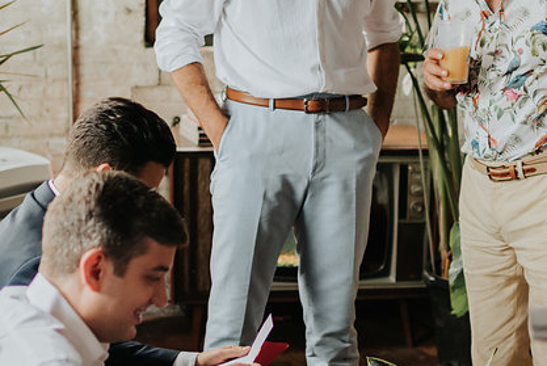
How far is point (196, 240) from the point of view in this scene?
443 cm

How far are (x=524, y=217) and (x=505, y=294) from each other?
27 cm

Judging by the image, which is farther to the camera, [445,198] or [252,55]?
[445,198]

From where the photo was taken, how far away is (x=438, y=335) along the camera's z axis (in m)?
4.26

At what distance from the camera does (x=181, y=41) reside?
310 cm

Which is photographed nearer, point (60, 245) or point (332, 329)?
point (60, 245)

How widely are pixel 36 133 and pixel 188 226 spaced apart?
969 millimetres

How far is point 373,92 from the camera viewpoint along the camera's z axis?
324cm

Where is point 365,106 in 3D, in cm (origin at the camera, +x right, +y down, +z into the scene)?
(27, -22, 314)

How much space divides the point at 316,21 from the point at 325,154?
14.7 inches

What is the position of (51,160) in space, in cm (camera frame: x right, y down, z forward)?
(-100, -10, 501)

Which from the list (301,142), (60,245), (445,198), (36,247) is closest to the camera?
(60,245)

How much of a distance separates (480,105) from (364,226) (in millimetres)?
471

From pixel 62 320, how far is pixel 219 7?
1.57 metres

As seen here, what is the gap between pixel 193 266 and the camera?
14.6ft

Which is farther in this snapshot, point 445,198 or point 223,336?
point 445,198

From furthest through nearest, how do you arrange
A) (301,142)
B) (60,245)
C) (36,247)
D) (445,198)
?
(445,198), (301,142), (36,247), (60,245)

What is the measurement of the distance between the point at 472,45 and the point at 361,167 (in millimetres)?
464

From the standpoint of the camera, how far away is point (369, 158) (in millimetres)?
3074

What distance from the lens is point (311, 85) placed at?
3020mm

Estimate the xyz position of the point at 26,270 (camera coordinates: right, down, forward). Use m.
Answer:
(-0.47, 0.17, 2.11)

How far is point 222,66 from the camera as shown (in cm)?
311

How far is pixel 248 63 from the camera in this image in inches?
121
